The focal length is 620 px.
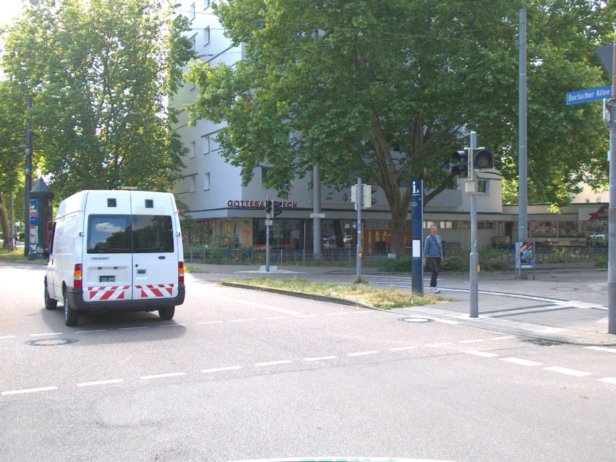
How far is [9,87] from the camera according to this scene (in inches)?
1918

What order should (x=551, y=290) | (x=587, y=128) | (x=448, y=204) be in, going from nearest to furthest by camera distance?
(x=551, y=290)
(x=587, y=128)
(x=448, y=204)

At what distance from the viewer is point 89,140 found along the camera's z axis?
45557 millimetres

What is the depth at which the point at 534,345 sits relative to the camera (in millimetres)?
9362

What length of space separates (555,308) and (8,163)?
5218 cm

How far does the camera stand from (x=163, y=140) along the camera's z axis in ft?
162

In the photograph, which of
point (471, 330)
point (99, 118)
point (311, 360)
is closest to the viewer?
point (311, 360)

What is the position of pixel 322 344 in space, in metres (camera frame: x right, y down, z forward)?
(0.22, 1.64, 9.41)

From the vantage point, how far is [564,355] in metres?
8.47

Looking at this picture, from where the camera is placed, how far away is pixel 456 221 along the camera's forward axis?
5418 centimetres

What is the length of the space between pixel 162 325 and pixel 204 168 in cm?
3967

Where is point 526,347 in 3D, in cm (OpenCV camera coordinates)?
(322, 164, 913)

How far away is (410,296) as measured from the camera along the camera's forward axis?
610 inches

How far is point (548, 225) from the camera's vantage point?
55.6m

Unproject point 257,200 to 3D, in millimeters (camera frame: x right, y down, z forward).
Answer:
(-3622, -2106, 44370)

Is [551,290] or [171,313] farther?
[551,290]

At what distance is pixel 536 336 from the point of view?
33.5ft

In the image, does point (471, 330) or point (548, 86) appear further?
point (548, 86)

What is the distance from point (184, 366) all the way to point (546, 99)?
71.0ft

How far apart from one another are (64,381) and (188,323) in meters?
4.09

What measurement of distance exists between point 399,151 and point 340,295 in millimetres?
38524

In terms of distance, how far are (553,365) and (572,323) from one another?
432 centimetres
